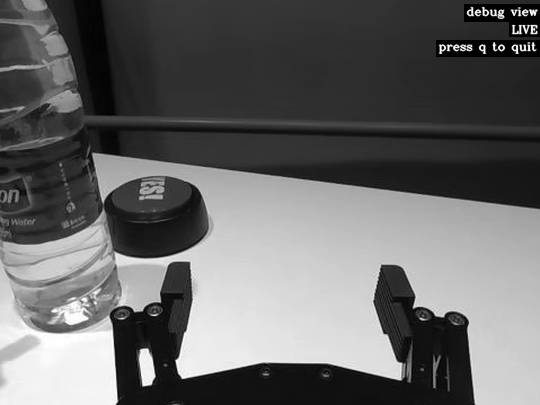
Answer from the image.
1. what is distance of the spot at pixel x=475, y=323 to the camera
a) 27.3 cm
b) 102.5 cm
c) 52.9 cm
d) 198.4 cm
a
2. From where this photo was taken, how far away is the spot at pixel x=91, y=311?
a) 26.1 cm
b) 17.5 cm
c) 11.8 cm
a
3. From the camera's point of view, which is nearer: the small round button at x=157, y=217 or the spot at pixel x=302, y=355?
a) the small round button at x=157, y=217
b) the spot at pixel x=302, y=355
b
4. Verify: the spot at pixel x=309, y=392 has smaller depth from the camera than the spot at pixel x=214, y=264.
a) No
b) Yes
b
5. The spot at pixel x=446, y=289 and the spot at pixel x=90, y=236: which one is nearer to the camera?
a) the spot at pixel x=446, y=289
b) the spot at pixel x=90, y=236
b
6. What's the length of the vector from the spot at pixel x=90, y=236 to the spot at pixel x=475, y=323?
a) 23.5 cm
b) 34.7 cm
a
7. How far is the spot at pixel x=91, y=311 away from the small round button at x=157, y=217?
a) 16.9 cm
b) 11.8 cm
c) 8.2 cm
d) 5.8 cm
c
